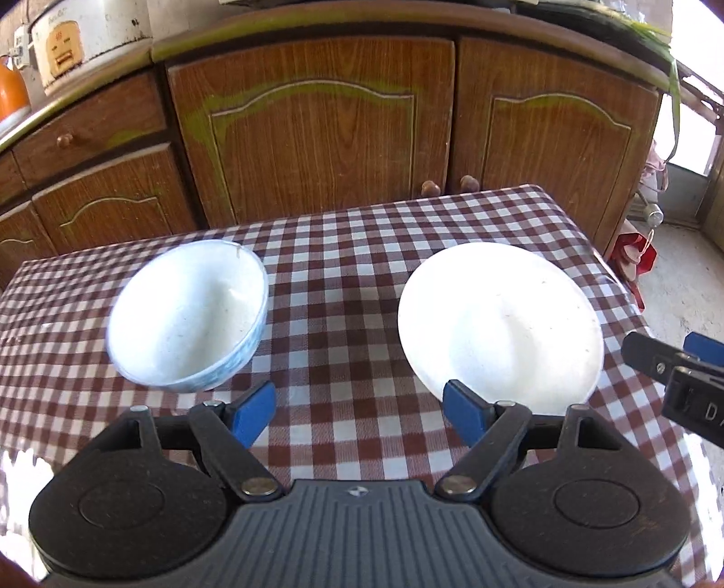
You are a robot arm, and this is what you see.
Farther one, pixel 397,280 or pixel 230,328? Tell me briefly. Pixel 397,280 is further away.
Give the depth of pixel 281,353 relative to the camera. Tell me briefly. Somewhere near 10.3 inches.
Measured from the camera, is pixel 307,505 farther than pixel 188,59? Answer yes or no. no
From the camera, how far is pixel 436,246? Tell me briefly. The depth is 13.2 inches.
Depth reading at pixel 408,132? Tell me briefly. It's 15.7 inches away.
